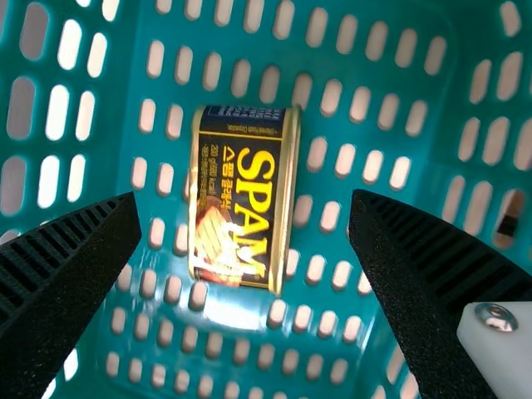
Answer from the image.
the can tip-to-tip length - 9.3 centimeters
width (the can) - 5.1 centimeters
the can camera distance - 16.0 centimeters
